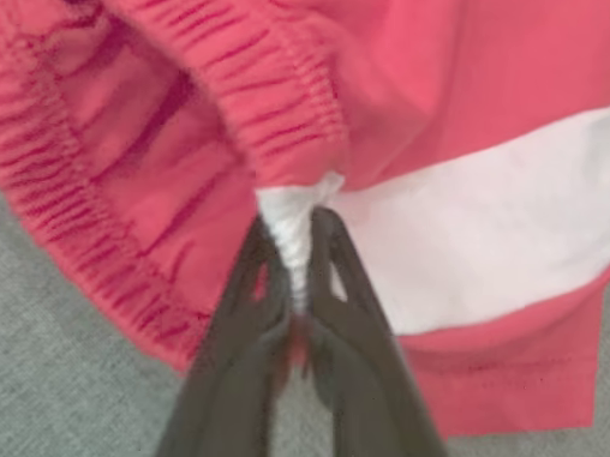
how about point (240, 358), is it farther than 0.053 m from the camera Yes
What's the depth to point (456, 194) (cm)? 12.9 cm
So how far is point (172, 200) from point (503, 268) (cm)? 7.2 cm
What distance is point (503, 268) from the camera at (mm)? 130 mm
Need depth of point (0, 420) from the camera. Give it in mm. 123 mm
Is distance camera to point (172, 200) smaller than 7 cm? No
